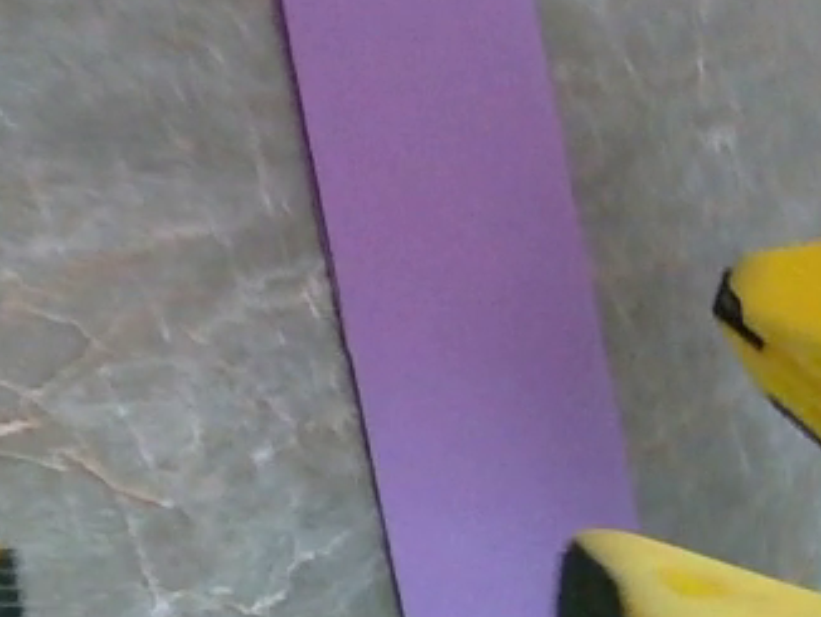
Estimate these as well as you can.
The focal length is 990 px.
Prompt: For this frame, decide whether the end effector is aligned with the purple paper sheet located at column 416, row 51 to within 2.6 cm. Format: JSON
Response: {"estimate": false}

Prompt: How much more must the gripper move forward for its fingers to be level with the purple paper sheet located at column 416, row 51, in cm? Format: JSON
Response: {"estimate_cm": 20.2}

